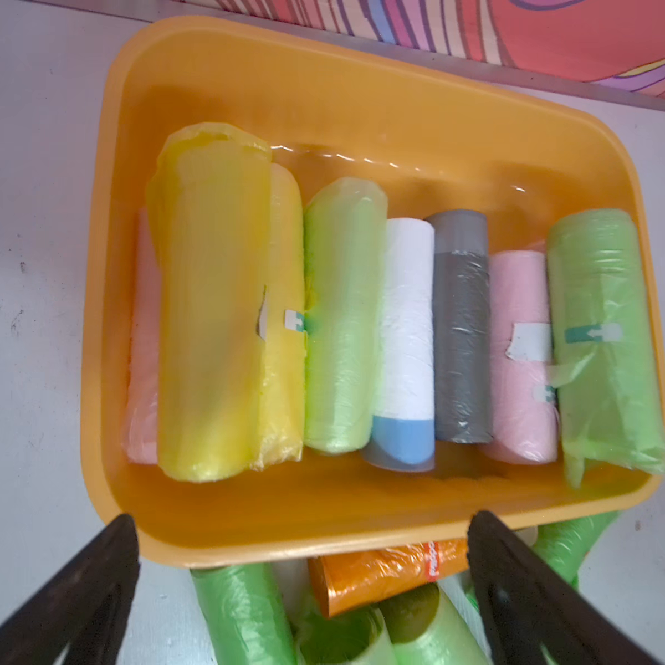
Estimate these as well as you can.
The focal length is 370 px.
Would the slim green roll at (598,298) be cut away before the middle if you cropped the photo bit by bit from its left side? No.
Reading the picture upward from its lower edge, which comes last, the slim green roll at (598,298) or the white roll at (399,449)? The slim green roll.
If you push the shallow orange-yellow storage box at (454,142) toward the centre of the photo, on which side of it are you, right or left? Right.
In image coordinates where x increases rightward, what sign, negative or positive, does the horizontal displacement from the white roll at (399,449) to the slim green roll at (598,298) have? Positive.
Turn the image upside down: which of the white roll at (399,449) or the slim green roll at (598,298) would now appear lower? The slim green roll.
